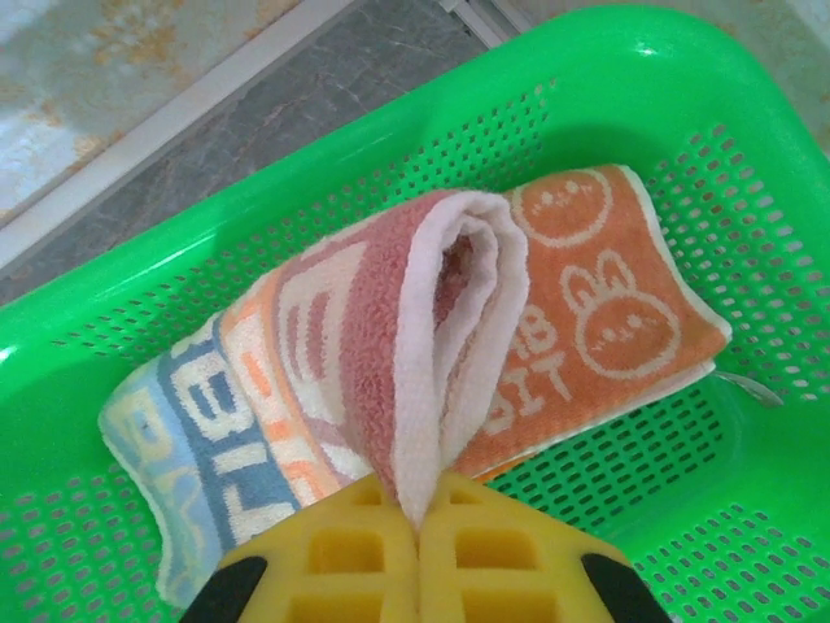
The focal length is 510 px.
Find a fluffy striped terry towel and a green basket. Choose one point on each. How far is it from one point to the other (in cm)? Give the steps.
Fluffy striped terry towel: at (355, 362), depth ≈ 9.0 cm
Green basket: at (707, 483), depth ≈ 26.6 cm
Gap across the image ≈ 18.4 cm
Depth gap = 26.6 − 9.0 = 17.6 cm
Distance = √(gap across the image² + depth gap²) = √(18.4² + 17.6²) = 25.5 cm
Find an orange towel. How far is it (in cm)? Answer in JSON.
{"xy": [615, 334], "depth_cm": 25.0}
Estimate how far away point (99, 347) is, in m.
0.23
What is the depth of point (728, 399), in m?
0.27
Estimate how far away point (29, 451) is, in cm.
22.1
